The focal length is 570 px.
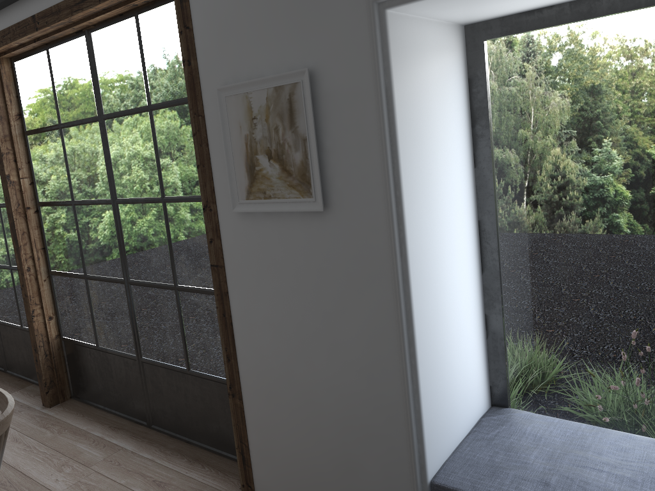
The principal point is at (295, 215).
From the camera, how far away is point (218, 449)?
2764mm

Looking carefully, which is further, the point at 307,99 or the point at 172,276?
the point at 172,276

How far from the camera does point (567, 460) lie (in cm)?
185

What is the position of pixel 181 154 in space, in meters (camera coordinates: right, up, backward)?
(-0.51, 0.27, -2.55)

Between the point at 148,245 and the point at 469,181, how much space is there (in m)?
1.58

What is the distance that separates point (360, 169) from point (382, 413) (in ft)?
2.73

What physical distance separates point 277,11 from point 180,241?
1.22m

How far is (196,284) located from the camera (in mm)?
2646

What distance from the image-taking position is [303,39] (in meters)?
1.85

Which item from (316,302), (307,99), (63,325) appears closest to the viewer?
(307,99)

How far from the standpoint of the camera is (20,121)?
3.40 m

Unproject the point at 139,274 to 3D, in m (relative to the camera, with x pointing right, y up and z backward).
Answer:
(-0.80, -0.31, -2.92)

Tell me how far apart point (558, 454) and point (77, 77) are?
9.02 feet

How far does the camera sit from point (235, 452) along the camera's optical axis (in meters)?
2.68

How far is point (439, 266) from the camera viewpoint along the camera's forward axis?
1.93 m

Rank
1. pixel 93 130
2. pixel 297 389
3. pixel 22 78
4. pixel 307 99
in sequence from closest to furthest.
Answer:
pixel 307 99, pixel 297 389, pixel 93 130, pixel 22 78

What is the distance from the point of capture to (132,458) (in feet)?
9.31

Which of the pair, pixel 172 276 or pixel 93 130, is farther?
pixel 93 130

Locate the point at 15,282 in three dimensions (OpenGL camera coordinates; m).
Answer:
(-1.91, -0.46, -3.87)

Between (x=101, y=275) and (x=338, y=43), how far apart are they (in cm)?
204

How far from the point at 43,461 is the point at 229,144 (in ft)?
6.62

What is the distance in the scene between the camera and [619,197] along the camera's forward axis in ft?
6.18
